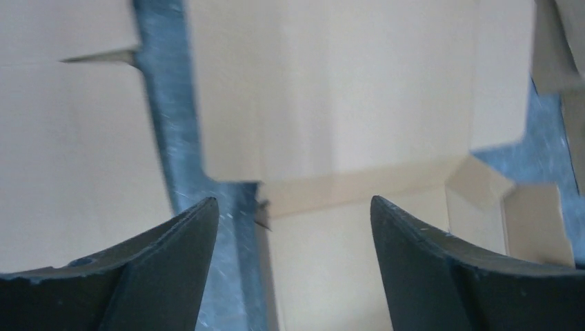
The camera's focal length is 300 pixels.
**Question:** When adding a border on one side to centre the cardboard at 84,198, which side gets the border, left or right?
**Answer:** left

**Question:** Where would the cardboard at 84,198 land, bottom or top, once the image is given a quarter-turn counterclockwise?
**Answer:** bottom

